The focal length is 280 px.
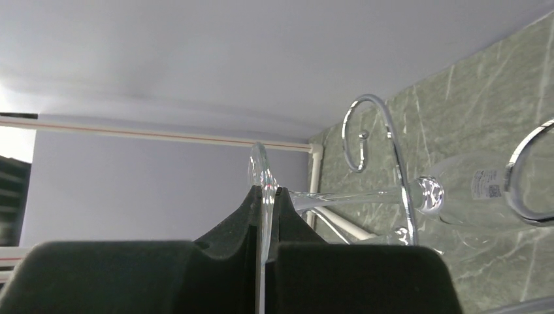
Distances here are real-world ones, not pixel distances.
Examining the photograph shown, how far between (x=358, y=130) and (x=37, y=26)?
693 mm

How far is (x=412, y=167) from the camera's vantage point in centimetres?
57.5

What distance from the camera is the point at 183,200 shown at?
0.94 metres

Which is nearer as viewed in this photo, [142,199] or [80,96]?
[80,96]

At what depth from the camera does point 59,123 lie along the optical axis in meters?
0.73

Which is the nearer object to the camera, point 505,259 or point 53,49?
point 505,259

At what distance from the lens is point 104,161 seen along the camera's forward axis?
2.904 feet

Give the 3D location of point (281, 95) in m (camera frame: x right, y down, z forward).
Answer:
(-0.002, -0.149, 0.702)

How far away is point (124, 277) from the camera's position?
3.1cm

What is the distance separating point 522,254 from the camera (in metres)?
0.38

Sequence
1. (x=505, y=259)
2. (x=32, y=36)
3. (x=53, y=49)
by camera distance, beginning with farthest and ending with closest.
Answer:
(x=53, y=49)
(x=32, y=36)
(x=505, y=259)

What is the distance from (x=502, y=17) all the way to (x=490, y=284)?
1.248 feet

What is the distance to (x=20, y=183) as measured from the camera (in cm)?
276.3

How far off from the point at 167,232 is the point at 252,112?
1.549 ft

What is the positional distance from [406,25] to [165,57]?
42.2cm

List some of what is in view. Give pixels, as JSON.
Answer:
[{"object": "wine glass rack", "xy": [369, 99]}]

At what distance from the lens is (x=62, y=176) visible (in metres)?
0.85

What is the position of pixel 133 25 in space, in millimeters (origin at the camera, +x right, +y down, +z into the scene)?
(-232, -203, 439)
